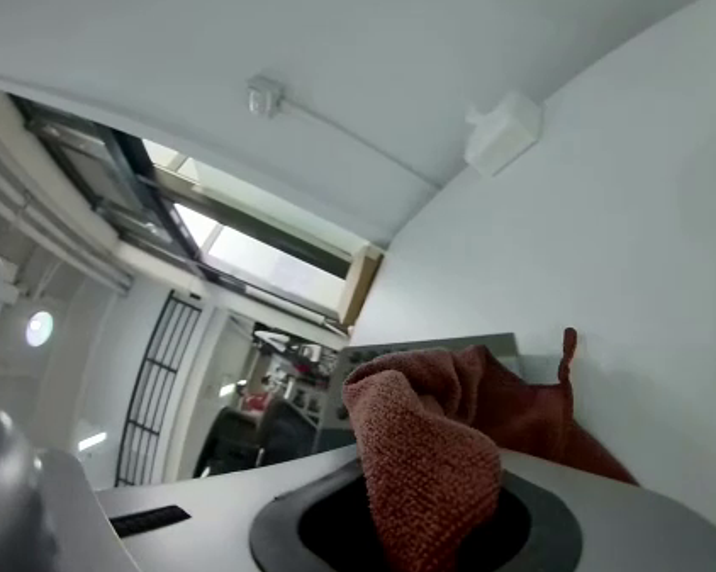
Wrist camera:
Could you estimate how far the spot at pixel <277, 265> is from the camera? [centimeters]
294.0
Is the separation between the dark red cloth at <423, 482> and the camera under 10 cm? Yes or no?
Yes
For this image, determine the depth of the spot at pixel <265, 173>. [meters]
0.822
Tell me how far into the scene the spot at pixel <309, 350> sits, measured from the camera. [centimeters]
358.1
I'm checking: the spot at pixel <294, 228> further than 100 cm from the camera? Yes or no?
Yes
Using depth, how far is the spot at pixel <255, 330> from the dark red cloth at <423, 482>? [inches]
157.0
